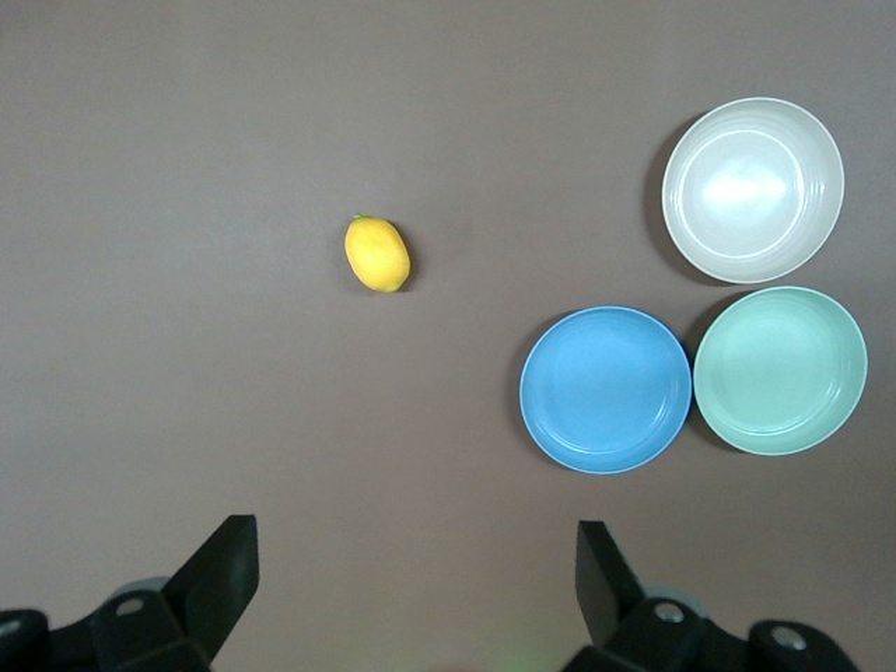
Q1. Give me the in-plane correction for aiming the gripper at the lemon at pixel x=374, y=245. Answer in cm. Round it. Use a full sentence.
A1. Relative to where the gripper currently aims, the lemon at pixel x=374, y=245 lies 7 cm to the left and 13 cm up.

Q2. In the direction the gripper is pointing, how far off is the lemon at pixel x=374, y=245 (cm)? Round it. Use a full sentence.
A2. Only counting the approach direction, the lemon at pixel x=374, y=245 is forward of the fingertip plane by 42 cm.

